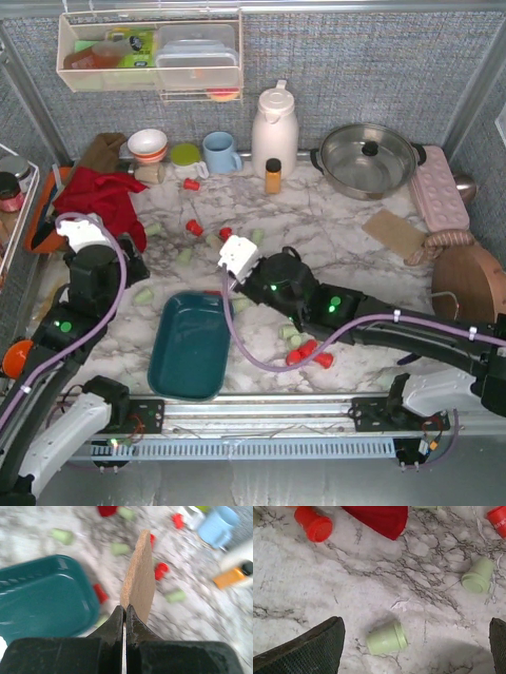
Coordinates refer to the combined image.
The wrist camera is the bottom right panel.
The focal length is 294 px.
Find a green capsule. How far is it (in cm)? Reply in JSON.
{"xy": [386, 638], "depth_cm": 32.5}
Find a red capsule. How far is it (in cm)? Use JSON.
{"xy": [314, 525], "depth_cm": 34.7}
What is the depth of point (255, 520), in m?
0.367
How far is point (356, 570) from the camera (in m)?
0.373
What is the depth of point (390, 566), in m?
0.383
